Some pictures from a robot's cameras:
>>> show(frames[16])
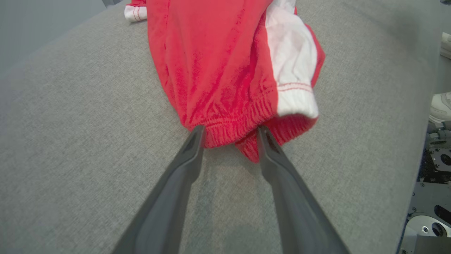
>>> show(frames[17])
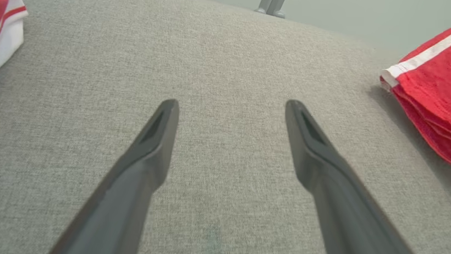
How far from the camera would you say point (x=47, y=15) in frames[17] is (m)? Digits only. 0.234
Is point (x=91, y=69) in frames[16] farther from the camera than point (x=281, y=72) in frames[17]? no
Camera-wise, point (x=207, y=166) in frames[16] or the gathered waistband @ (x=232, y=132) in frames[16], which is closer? gathered waistband @ (x=232, y=132) in frames[16]
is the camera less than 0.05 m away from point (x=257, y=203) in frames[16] no
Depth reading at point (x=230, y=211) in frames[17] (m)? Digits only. 0.172
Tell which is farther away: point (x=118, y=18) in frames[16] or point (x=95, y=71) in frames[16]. point (x=118, y=18) in frames[16]
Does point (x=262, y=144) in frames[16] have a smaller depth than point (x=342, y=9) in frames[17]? yes
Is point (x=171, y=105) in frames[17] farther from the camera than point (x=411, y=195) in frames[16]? no
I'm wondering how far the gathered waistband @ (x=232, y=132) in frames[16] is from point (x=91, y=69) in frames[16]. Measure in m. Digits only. 0.184
